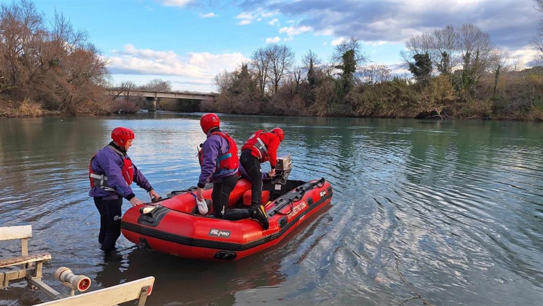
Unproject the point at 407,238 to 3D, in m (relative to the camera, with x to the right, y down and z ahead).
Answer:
(2.17, 1.36, 5.54)

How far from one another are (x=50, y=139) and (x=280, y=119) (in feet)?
91.7

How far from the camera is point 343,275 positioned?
441 centimetres

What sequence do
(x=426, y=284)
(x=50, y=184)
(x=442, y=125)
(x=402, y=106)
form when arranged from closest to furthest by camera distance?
(x=426, y=284), (x=50, y=184), (x=442, y=125), (x=402, y=106)

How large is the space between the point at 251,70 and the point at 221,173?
60.5 m

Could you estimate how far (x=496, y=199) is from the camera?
759 cm

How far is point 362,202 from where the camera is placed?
7.46 metres

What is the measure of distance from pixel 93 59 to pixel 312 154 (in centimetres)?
3960

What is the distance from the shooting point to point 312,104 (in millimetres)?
53094

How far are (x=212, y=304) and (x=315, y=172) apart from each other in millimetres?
7287

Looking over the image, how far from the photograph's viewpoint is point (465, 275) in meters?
4.43

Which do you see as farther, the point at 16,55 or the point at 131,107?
the point at 131,107

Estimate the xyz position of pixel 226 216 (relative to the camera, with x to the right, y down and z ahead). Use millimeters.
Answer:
(-636, 895, 4930)

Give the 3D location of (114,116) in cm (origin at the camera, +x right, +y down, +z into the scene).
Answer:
(-1960, -450, 4344)

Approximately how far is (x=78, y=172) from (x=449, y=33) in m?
46.5

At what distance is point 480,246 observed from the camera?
5.25m

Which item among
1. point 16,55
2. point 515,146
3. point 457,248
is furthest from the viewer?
point 16,55

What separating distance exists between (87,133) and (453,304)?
73.1 ft

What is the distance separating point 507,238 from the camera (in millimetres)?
5547

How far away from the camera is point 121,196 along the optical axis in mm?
4371

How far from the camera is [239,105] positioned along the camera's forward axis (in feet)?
200

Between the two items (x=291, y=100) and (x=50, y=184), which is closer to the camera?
(x=50, y=184)

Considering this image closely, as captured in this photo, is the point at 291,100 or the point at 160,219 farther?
the point at 291,100
